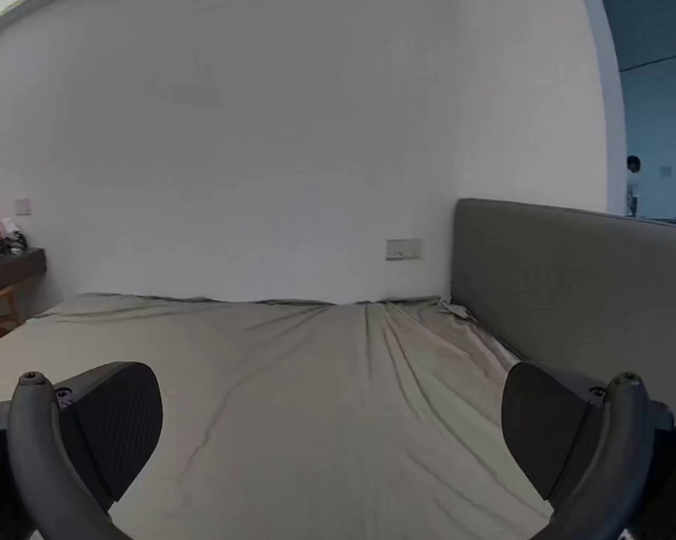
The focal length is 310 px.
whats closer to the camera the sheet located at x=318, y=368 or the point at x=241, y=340 The sheet located at x=318, y=368
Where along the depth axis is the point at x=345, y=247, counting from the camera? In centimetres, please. 140.2 centimetres
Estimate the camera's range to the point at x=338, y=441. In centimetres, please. 63.9 centimetres
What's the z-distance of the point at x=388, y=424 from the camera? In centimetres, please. 68.9 centimetres
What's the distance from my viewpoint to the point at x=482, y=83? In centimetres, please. 106.2 centimetres
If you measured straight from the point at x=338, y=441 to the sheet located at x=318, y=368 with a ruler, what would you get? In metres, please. 0.311 metres
